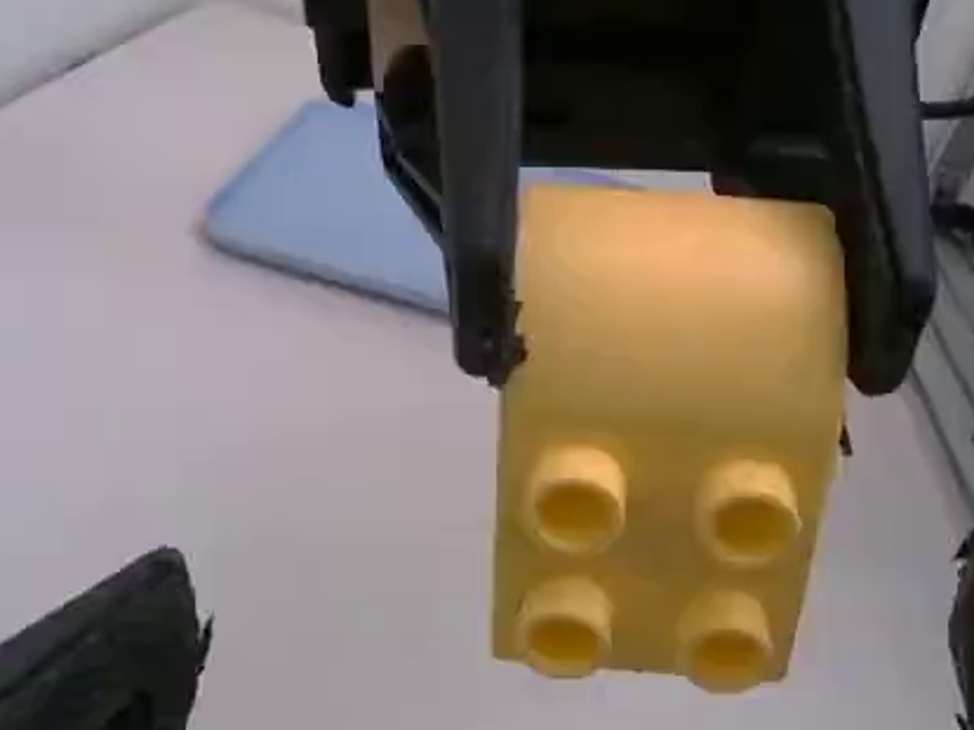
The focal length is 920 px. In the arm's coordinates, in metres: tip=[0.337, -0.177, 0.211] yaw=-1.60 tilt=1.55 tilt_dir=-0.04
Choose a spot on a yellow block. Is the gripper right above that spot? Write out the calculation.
Yellow block: pixel (671, 370)
Where the gripper would land: (577, 594)
Offset right in the picture ≈ 0.002 m
Offset up in the picture ≈ 0.001 m
Picture right, in the arm's axes = (cos(yaw), sin(yaw)) = (cos(-1.60), sin(-1.60)) = (-0.029, -1.000)
Picture up, in the arm's axes = (-sin(yaw), cos(yaw)) = (1.000, -0.029)
Move = offset right × picture right + offset up × picture up = 0.002 × (-0.029, -1.000) + 0.001 × (1.000, -0.029) = (0.001, -0.002) m
New position = tip + move = (0.337, -0.177) + (0.001, -0.002) = (0.338, -0.179) m
Distance to move = √(0.001² + (-0.002)²) = 0.002 m
Lined up (within 0.02 m)? 0.002 < 0.02, so yes
